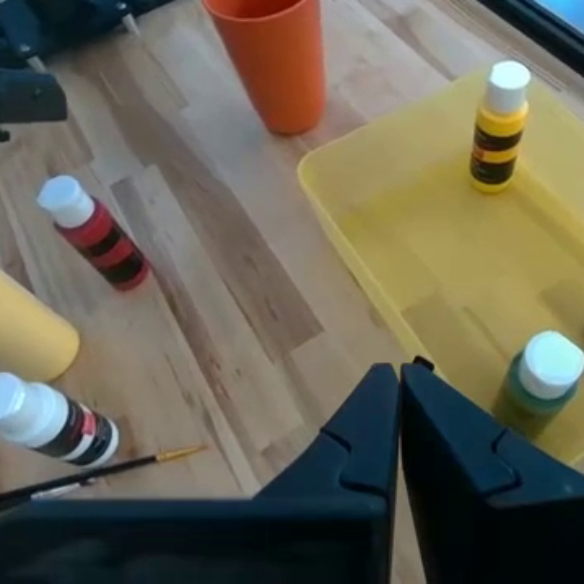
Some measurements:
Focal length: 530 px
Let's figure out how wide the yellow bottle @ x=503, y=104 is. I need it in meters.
Roughly 0.032 m.

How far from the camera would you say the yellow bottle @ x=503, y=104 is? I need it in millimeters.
About 344 mm from the camera.

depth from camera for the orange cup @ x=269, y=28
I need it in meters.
Approximately 0.362 m.

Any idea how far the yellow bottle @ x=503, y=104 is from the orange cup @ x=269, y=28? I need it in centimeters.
I get 16.8 cm.

